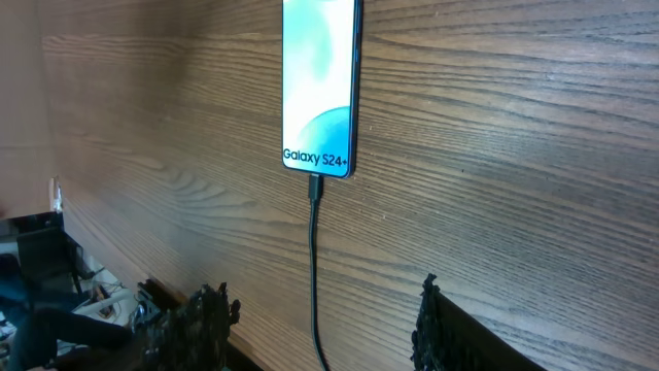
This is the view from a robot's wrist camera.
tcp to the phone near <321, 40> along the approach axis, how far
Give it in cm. The phone near <321, 40> is 21.6 centimeters ahead.
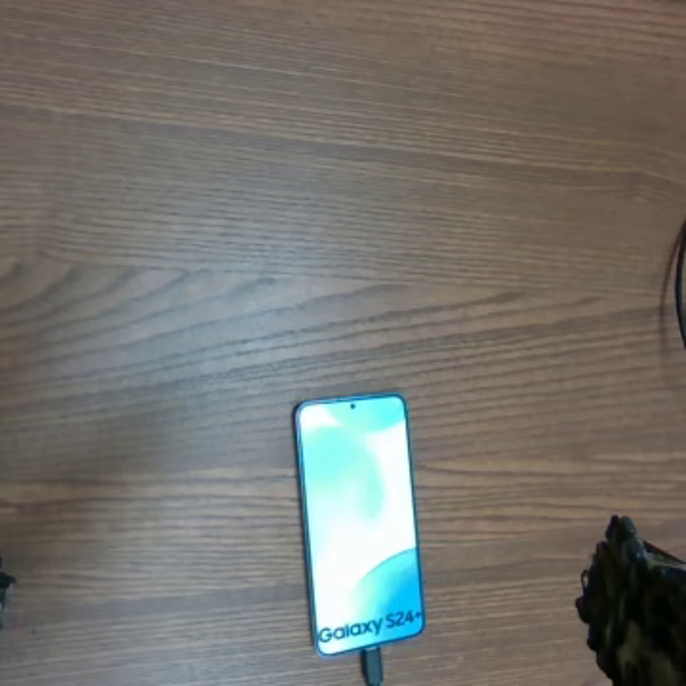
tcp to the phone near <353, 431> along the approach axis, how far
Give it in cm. The phone near <353, 431> is 26.0 centimeters ahead.
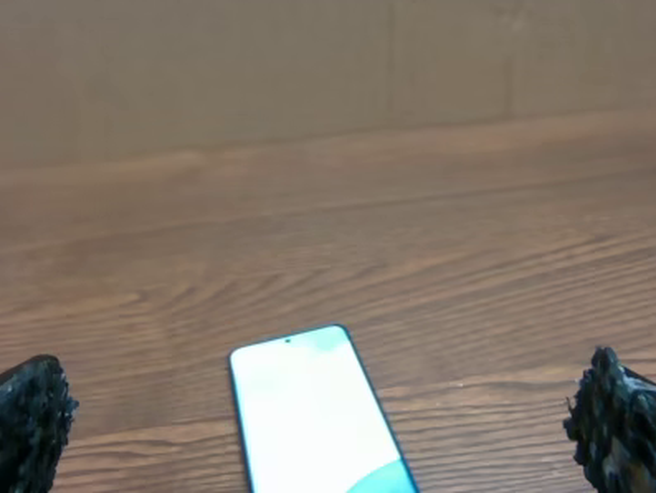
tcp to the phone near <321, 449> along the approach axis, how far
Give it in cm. The phone near <321, 449> is 11.6 centimeters ahead.
